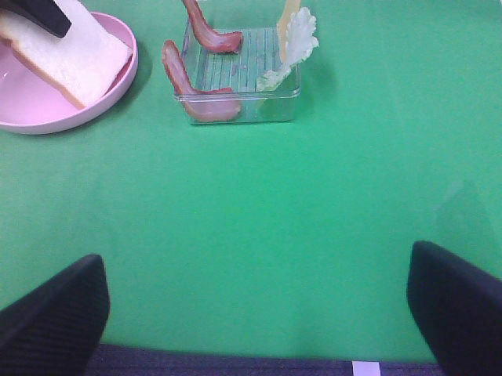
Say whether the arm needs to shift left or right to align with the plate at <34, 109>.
Left.

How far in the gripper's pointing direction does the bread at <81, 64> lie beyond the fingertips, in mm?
388 mm.

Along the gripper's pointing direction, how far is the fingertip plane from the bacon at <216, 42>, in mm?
431 mm.

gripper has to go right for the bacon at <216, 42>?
No.

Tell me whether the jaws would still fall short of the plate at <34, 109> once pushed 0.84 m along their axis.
No.

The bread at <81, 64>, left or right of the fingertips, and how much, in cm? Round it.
19 cm left.

